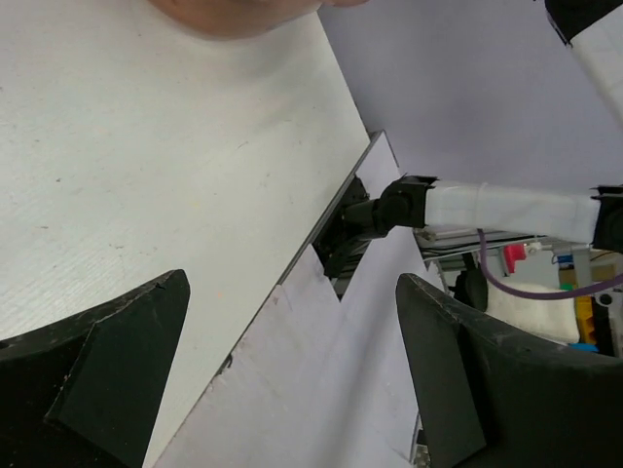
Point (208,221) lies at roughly 0.399 m from the camera.
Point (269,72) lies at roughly 0.522 m from the camera.
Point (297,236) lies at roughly 0.524 m from the camera.
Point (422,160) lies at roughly 0.822 m from the camera.
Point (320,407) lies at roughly 0.512 m from the camera.
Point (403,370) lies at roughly 0.748 m from the camera.
